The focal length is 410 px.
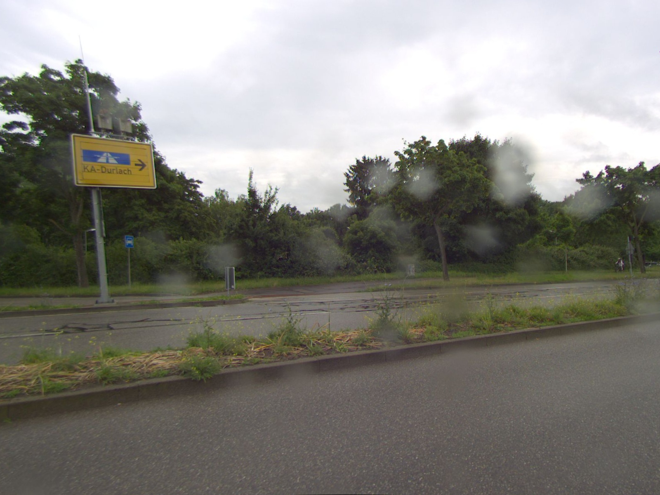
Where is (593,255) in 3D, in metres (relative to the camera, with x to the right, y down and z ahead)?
(29.42, 0.80, 44.06)

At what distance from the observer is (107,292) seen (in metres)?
21.4

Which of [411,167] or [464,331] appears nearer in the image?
[464,331]

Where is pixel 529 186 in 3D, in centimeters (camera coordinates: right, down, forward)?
(1926, -562, 3830)

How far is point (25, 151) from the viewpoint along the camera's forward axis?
2043 cm

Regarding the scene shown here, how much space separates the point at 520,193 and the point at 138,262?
1229 inches

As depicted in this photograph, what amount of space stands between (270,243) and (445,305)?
72.0 ft

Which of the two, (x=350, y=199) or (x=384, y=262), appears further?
(x=350, y=199)

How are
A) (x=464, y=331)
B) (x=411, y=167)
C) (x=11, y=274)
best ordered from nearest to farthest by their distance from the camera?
1. (x=464, y=331)
2. (x=411, y=167)
3. (x=11, y=274)

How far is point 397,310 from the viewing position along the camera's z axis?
22.0ft

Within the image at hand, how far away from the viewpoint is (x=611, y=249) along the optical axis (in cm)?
4586

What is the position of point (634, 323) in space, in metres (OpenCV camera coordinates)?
(6.24, 1.49, 8.03)

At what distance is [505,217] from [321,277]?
656 inches

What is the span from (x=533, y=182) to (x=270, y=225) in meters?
26.0

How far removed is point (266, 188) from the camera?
2857 centimetres

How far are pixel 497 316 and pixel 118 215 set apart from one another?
131 feet

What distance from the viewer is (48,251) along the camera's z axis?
25870mm

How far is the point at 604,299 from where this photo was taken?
353 inches

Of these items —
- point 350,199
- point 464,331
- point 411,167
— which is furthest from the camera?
point 350,199

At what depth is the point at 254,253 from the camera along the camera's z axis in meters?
27.5

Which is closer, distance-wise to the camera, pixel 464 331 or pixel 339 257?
pixel 464 331

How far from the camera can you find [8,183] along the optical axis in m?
23.9

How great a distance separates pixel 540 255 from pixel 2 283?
42.8m
